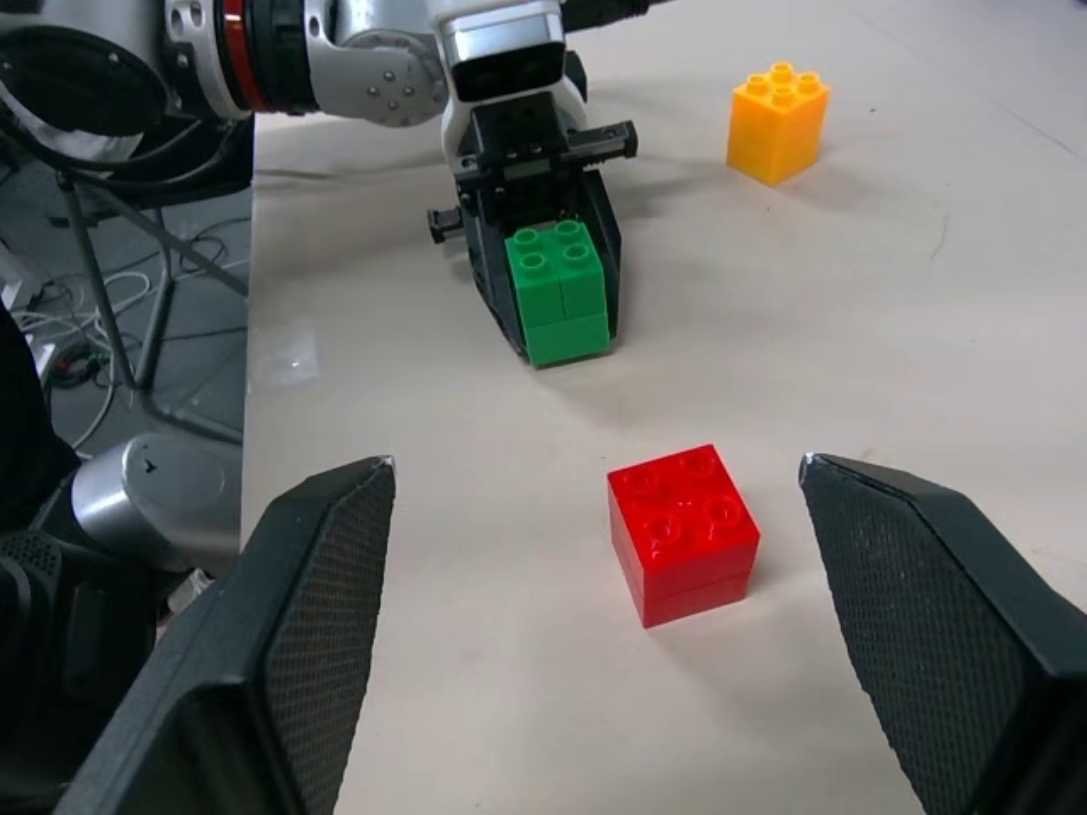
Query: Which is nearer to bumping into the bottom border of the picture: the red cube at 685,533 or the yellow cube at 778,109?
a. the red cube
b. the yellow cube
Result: a
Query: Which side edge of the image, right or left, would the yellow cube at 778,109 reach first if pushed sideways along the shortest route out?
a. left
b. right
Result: b
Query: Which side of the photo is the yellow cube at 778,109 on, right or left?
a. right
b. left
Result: a
